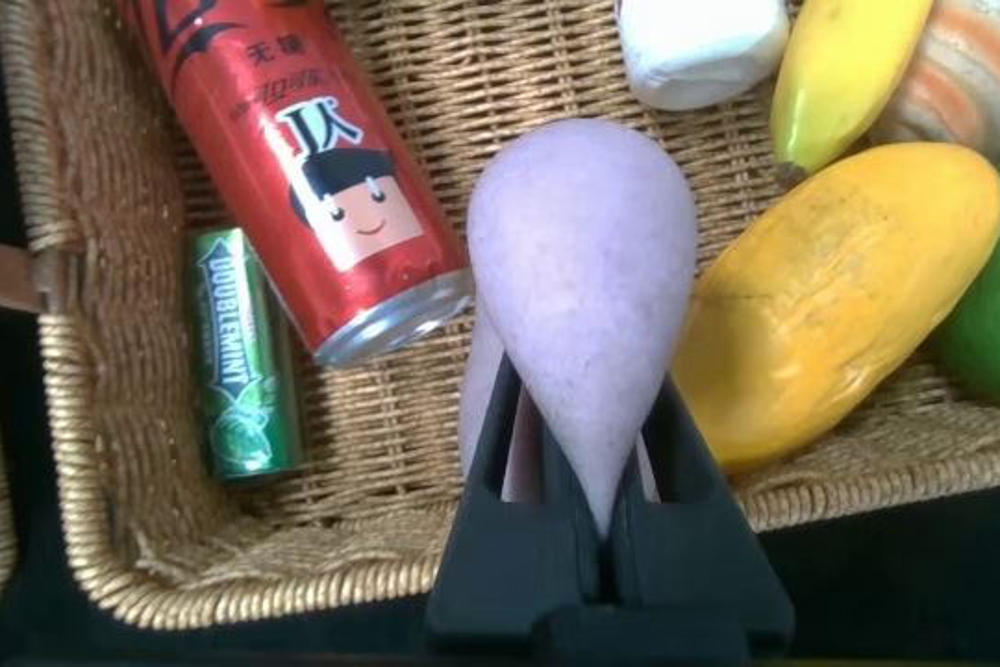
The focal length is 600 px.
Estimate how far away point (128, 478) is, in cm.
16.4
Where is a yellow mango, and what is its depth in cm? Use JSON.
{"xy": [847, 271], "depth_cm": 14.9}
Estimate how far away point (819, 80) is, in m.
0.17
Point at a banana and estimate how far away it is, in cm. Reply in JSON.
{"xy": [854, 36], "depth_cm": 16.7}
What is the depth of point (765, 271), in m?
0.16
